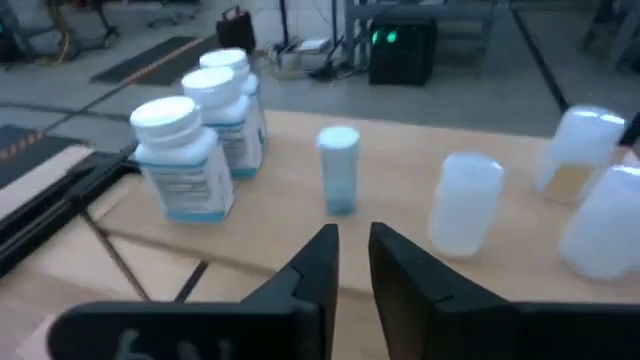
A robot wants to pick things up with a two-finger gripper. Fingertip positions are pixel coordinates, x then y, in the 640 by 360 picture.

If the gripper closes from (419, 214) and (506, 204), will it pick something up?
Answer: Yes

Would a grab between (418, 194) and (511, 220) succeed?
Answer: Yes

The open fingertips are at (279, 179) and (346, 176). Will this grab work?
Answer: No

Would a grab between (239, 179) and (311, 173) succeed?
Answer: No

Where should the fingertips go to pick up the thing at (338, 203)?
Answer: [[306, 174], [373, 172]]

